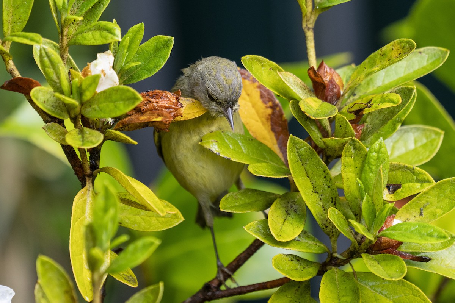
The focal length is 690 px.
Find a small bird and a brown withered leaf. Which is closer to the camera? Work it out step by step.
Small bird: at (189, 135), depth ≈ 34.4 cm
Brown withered leaf: at (263, 115), depth ≈ 29.2 cm
Comparison: 29.2 < 34.4
Closer to the camera: brown withered leaf
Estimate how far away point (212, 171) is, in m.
0.353
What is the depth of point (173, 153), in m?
0.347
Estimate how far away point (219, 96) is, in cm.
35.5
